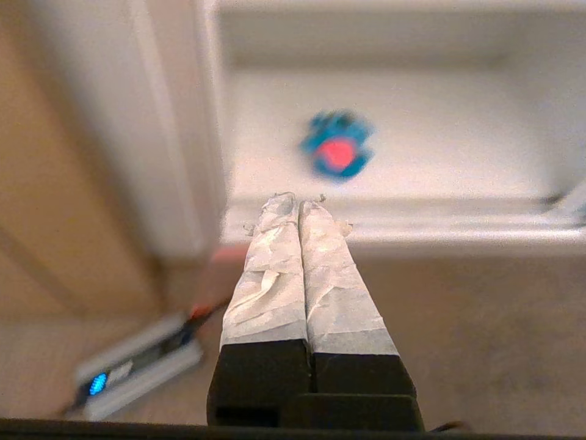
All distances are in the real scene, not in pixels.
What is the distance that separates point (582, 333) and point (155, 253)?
92.9 cm

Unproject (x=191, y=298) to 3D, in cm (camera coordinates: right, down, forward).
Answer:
(-22.5, 17.2, 85.2)

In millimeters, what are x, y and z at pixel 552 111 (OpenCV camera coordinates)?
(612, -258, 1006)

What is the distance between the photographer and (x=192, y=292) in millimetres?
859

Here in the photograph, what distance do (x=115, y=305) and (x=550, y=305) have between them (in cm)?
93.3

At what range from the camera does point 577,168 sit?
94.3cm

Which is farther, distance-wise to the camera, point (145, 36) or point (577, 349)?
point (577, 349)

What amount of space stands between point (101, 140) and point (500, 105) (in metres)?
1.051

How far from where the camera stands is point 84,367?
2.475ft

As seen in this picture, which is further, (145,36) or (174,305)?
(174,305)

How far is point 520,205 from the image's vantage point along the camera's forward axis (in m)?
1.000

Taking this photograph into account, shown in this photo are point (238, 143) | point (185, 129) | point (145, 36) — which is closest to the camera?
point (145, 36)

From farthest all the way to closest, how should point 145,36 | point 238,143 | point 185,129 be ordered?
point 238,143, point 185,129, point 145,36

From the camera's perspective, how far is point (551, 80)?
100.4 centimetres

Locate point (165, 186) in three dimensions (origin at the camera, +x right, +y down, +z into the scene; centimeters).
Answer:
(-20.4, -5.4, 61.1)

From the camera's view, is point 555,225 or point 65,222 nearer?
point 65,222

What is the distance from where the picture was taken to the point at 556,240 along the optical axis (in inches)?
37.75

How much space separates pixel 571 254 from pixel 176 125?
0.899 m

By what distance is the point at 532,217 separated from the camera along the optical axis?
987mm

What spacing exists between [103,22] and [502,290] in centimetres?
95.3

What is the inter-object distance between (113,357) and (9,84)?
0.612 metres

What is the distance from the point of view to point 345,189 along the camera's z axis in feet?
3.208

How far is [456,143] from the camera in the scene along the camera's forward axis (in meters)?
1.095
